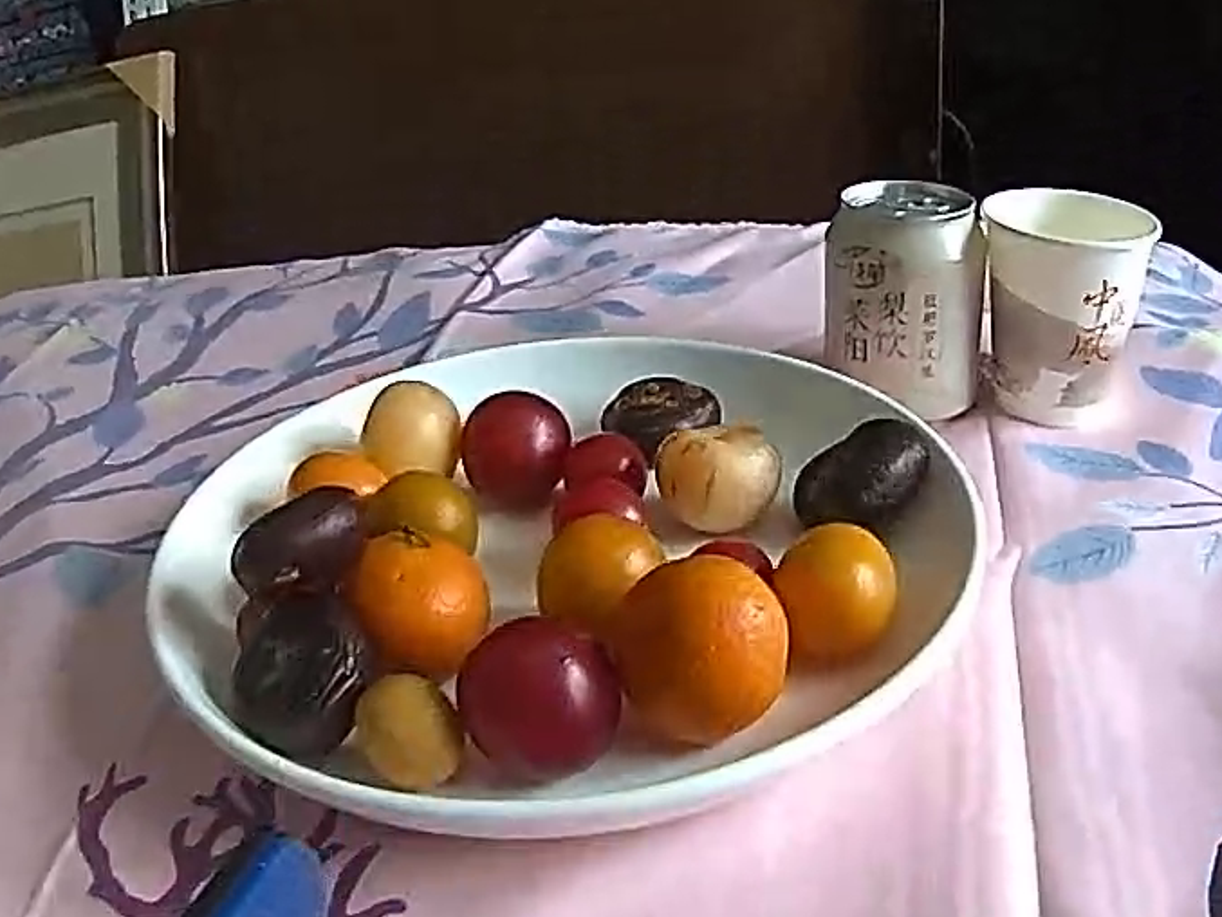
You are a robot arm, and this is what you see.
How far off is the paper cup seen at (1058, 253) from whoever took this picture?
roughly 0.398 m
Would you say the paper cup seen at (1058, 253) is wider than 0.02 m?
yes
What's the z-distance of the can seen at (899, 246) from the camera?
roughly 0.409 m
